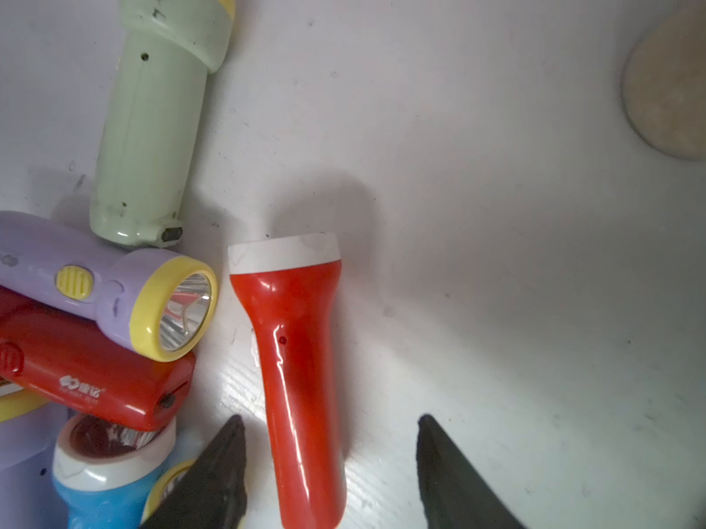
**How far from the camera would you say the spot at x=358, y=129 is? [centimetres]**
14.7

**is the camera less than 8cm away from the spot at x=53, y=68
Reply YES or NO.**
NO

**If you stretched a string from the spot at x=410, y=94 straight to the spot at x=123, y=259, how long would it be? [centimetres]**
14.7

